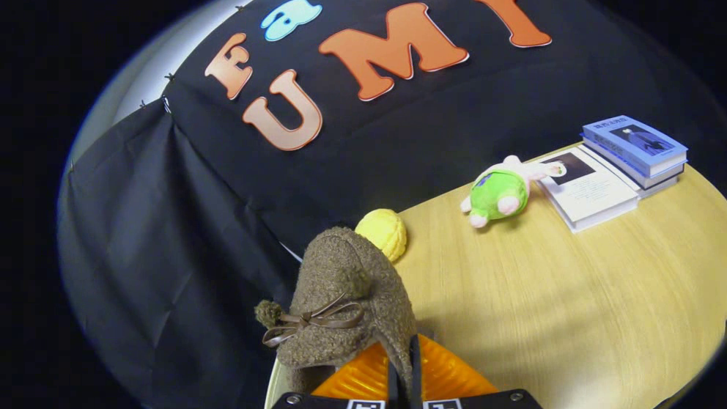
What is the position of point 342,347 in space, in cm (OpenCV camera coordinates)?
(-1.5, 8.5, 10.6)

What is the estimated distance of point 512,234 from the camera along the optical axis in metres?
0.400

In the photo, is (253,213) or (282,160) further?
(253,213)

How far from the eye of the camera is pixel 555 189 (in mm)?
366

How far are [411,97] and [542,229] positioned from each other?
527 mm

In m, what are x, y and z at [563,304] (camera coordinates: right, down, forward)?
(0.280, 0.156, 0.224)

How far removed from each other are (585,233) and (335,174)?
0.775 meters

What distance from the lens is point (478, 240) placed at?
0.453m

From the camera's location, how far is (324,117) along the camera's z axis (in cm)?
74.0

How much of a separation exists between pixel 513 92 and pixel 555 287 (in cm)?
58.9

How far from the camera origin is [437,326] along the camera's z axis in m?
0.344

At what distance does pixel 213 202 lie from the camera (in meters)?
0.927

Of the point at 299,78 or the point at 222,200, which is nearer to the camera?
the point at 299,78

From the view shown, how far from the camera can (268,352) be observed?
0.747 metres

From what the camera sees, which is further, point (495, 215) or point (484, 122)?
point (484, 122)

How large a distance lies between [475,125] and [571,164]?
0.305 meters

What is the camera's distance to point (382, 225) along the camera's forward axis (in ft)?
1.854
